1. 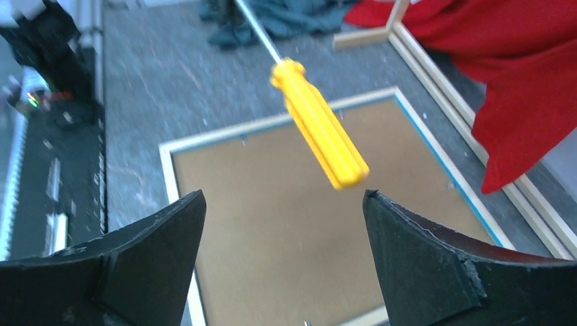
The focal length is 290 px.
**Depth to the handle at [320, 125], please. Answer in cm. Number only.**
13.2

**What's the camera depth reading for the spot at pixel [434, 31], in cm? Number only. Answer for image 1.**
56.6

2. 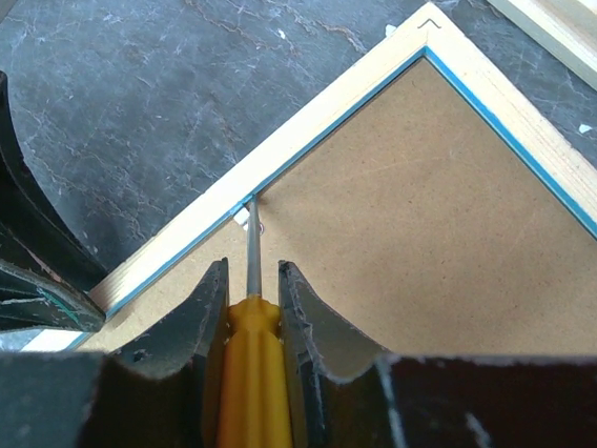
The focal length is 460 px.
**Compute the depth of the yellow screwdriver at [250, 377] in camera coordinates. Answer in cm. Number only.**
9.6

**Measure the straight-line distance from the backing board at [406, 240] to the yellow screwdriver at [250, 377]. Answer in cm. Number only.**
13.3

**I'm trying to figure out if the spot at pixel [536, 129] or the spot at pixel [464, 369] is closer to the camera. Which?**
spot at pixel [464, 369]

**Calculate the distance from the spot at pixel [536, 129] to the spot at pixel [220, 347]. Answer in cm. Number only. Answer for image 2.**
16.9

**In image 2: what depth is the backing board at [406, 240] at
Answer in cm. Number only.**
21.3

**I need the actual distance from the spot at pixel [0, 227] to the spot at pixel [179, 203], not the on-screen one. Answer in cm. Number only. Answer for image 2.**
9.1

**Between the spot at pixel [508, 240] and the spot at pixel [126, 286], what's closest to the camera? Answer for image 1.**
spot at pixel [126, 286]

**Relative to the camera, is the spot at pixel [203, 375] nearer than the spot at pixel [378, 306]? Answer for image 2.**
Yes.

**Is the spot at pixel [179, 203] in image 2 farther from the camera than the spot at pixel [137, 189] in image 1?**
No.

